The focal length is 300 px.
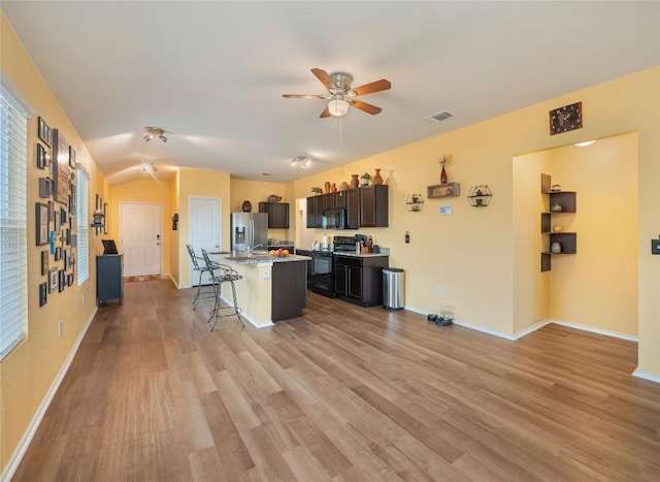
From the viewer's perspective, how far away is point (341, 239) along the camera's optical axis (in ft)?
20.3

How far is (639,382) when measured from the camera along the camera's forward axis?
2.57 meters

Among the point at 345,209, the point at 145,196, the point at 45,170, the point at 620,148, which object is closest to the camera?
the point at 45,170

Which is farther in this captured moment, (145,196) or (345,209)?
(145,196)

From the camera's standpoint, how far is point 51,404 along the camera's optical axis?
225cm

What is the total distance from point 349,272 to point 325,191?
225 centimetres

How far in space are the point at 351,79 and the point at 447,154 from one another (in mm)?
2190

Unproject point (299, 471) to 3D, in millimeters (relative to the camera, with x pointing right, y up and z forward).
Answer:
(-166, -1256, 1623)

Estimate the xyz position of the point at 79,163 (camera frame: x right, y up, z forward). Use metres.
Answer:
(-3.04, 0.94, 3.61)

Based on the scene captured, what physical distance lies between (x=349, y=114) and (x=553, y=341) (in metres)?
3.64

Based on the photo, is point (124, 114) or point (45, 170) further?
point (124, 114)

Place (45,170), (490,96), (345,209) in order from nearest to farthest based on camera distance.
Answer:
(45,170)
(490,96)
(345,209)

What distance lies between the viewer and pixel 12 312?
1.79 m

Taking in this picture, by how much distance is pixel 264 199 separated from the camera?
28.0 ft

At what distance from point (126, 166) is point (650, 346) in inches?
317

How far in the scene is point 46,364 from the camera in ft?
7.51

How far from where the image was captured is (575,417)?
209 centimetres

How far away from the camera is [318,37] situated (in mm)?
2078

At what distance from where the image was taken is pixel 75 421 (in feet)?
6.72

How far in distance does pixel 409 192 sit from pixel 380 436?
12.2ft

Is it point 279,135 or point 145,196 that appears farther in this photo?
point 145,196

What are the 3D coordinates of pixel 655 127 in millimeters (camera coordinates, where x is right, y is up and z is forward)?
(2753, 960, 2514)

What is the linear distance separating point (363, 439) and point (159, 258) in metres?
8.37
